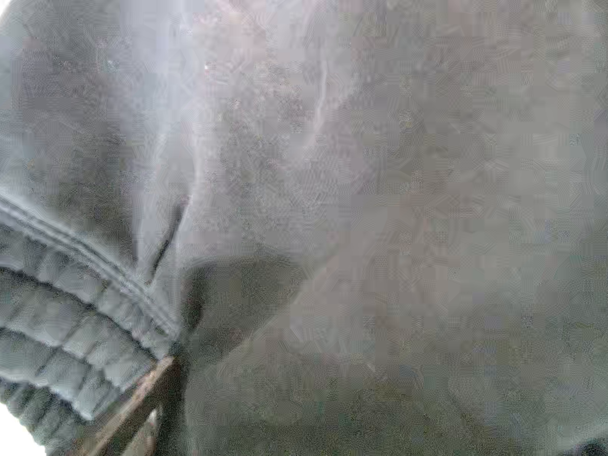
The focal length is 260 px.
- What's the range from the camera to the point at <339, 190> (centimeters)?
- The depth is 9.2 cm.
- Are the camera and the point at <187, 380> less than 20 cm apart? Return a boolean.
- True
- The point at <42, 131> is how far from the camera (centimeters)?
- That's 8.8 cm.
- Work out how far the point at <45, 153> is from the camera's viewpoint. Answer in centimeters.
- Its depth is about 8.8 cm.
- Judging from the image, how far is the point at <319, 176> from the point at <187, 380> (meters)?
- The distance is about 0.081 m.
